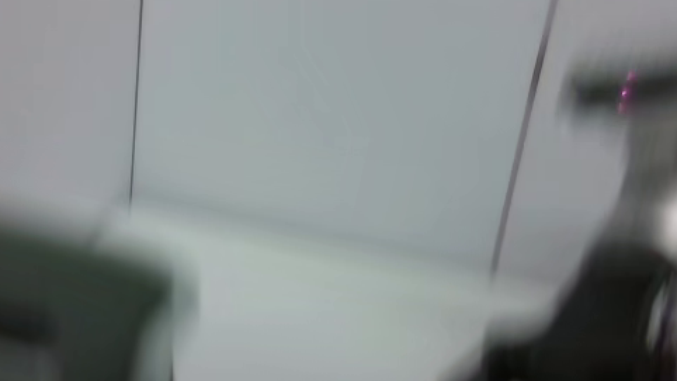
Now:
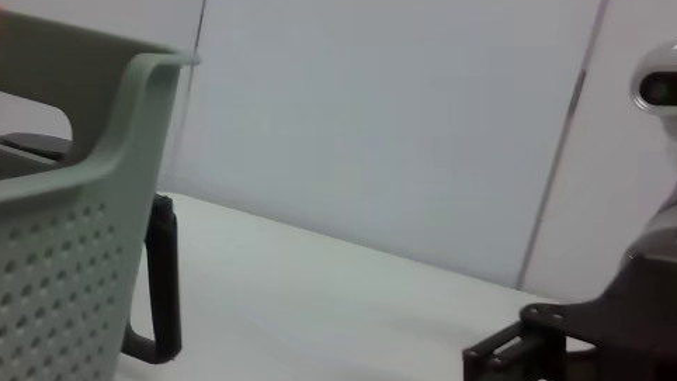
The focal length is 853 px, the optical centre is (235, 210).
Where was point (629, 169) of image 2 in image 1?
[593, 147]
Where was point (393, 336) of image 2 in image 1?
[383, 372]
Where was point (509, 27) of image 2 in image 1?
[463, 12]
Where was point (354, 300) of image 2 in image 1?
[337, 326]
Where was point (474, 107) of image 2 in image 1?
[433, 96]
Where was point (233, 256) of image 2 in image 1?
[209, 288]
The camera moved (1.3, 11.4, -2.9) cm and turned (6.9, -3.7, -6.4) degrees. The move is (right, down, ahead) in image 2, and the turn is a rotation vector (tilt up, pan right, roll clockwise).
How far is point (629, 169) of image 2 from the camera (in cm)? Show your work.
Same point in image 1: (593, 147)
Lens distortion: small
Corrected for the turn = (593, 147) rotated by (-6.9, 3.7, 6.4) degrees = (659, 294)
Shift in y = 294 − 169 = 125 px
Pixels from centre = 294 − 210 = 84 px
Depth = (focal length × move down − pixels from centre × move ahead) / shift = (853 × 11.4 − 84 × (-2.9)) / 125 = (9724.2 − (-243.6)) / 125 = 9967.8 / 125 = 79.7 cm
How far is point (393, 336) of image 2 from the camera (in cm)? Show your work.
Same point in image 1: (383, 372)
Lens distortion: small
Corrected for the turn = (383, 372) rotated by (-6.9, 3.7, 6.4) degrees = (420, 504)
Shift in y = 504 − 336 = 168 px
Pixels from centre = 504 − 210 = 294 px
Depth = (focal length × move down − pixels from centre × move ahead) / shift = (853 × 11.4 − 294 × (-2.9)) / 168 = (9724.2 − (-852.6)) / 168 = 10576.8 / 168 = 63.0 cm
